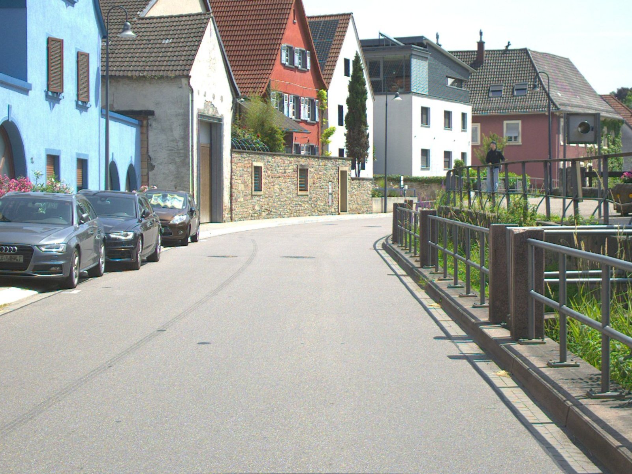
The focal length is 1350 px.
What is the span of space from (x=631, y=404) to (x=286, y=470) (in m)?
2.91

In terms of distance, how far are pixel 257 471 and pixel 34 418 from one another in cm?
227

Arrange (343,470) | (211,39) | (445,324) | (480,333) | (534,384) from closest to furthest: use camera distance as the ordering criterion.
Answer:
1. (343,470)
2. (534,384)
3. (480,333)
4. (445,324)
5. (211,39)

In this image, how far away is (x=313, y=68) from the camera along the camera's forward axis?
7071 centimetres

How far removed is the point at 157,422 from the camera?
9.53 metres

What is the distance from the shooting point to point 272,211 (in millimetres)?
59112

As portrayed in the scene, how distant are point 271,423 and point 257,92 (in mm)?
56824

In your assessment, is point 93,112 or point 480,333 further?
point 93,112

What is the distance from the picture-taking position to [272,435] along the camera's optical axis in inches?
361

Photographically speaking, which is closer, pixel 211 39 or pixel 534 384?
pixel 534 384

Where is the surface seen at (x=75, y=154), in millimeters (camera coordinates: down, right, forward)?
(-2273, -6688, 37604)

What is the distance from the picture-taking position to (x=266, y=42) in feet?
223

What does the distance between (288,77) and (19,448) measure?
59.5 meters

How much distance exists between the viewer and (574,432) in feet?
31.1

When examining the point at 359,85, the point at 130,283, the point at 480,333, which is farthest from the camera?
the point at 359,85

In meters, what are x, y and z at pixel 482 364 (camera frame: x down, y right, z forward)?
(1.22, 1.60, 13.00)

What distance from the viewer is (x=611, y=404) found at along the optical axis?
963cm

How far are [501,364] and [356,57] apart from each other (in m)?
64.6

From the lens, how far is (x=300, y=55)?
69381 millimetres

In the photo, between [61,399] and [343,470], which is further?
[61,399]

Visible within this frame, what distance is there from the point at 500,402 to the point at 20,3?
25555 millimetres

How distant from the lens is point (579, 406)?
31.9 ft

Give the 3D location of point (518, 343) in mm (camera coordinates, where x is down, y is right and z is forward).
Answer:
(1054, 2029, 13579)
